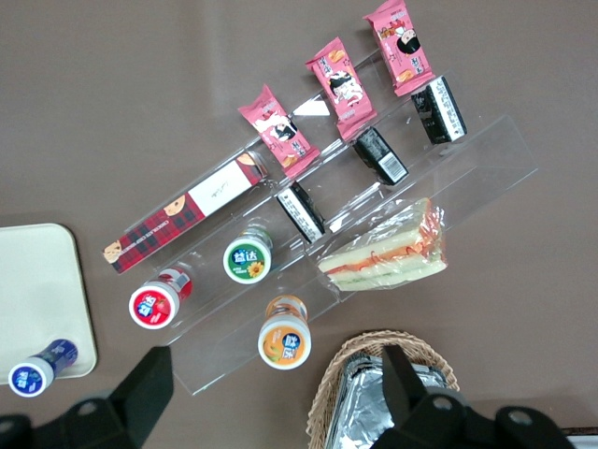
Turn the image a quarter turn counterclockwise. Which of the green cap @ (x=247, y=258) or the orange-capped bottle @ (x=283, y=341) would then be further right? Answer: The orange-capped bottle
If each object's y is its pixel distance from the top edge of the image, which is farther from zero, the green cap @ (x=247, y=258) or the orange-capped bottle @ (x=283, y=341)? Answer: The orange-capped bottle
